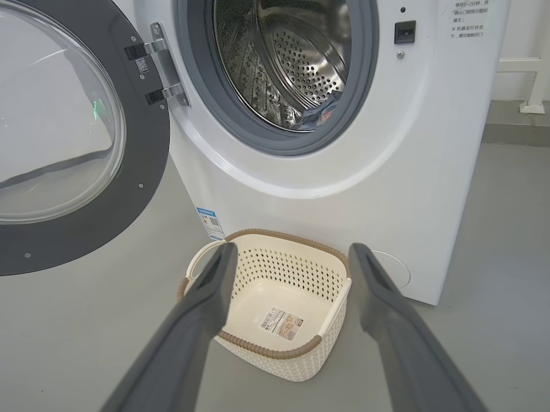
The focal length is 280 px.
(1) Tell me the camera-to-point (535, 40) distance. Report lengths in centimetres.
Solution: Around 78.0 centimeters.
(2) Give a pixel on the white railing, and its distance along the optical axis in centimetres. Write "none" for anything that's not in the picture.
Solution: (547, 63), 77.1 centimeters
